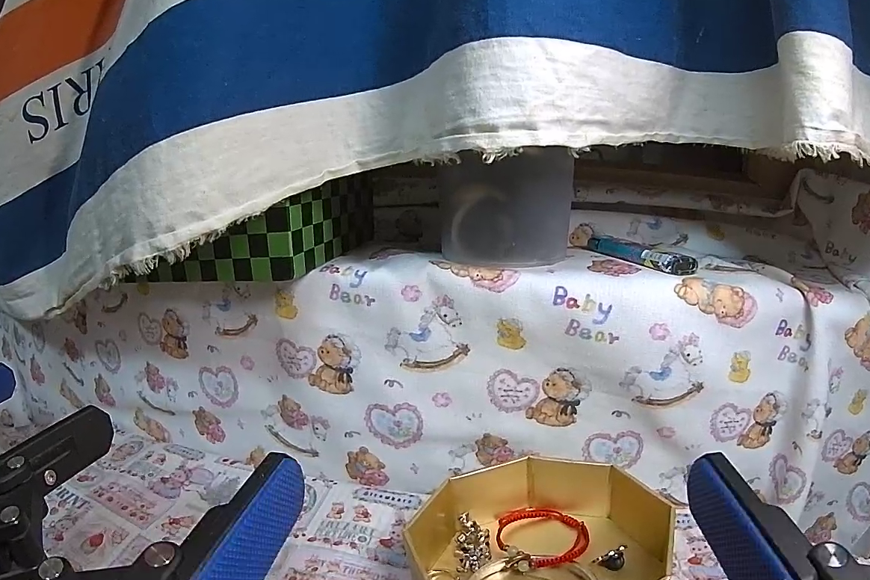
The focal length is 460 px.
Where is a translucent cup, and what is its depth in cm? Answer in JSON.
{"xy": [506, 222], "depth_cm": 24.3}
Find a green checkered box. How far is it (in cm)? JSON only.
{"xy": [274, 244], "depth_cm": 21.6}
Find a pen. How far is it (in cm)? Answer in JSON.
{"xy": [640, 254], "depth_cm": 25.7}
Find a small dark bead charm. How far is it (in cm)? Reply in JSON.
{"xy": [614, 559], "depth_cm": 20.3}
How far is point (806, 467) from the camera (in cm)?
22.1
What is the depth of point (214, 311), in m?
0.253
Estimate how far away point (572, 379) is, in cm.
24.6
